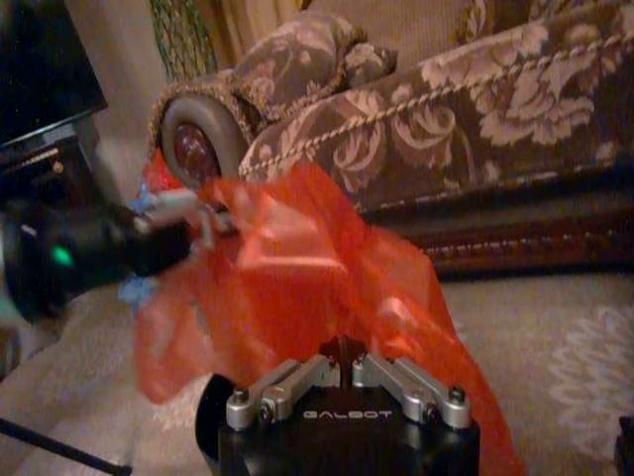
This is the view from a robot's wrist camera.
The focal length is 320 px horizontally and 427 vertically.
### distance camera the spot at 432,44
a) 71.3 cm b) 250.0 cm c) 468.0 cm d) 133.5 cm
d)

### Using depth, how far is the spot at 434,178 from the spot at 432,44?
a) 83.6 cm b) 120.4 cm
a)

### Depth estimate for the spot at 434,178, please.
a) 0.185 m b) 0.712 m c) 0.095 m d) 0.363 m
b)

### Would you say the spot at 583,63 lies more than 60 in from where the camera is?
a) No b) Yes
a)

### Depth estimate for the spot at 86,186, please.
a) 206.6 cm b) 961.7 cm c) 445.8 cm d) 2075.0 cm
a)

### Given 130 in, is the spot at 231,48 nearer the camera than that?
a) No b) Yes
b)

